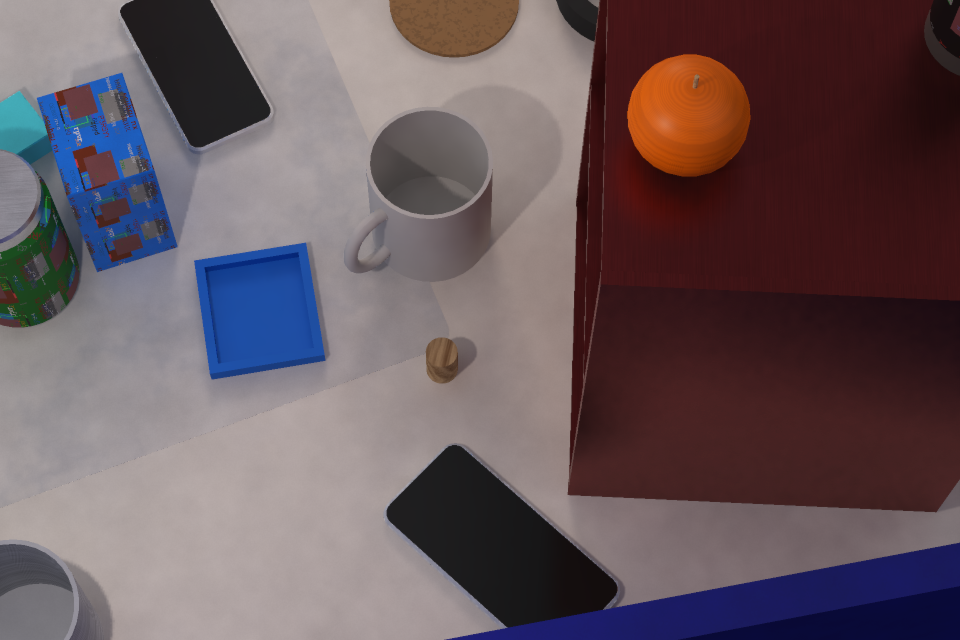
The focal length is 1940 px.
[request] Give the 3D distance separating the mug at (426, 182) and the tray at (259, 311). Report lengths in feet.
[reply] About 0.5 feet.
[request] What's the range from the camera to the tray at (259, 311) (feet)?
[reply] About 4.6 feet.
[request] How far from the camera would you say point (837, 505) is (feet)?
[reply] About 4.4 feet.
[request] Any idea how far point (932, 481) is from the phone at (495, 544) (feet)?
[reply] About 1.0 feet.
